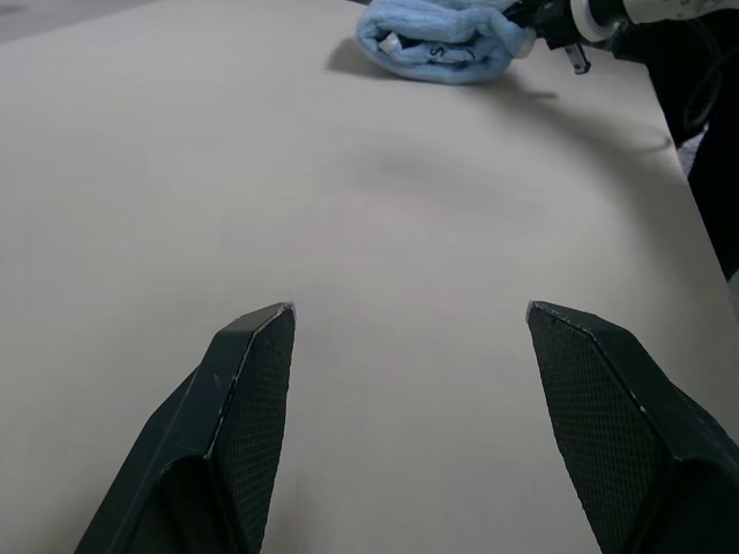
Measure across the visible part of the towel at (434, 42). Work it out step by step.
Physical span ≈ 15.3 cm
Opposite edges: (357, 42), (532, 42)
Span in the image = 532 − 357 = 175 px
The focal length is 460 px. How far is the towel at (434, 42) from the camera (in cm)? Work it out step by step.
Distance = focal length × physical span ÷ span in the image = 460 × 15.3 ÷ 175 = 40.2 cm
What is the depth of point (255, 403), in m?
0.073
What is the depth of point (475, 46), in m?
0.404
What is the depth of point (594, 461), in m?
0.073
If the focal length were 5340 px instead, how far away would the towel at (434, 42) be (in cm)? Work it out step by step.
Distance = focal length × physical span ÷ span in the image = 5340 × 15.3 ÷ 175 = 466.9 cm
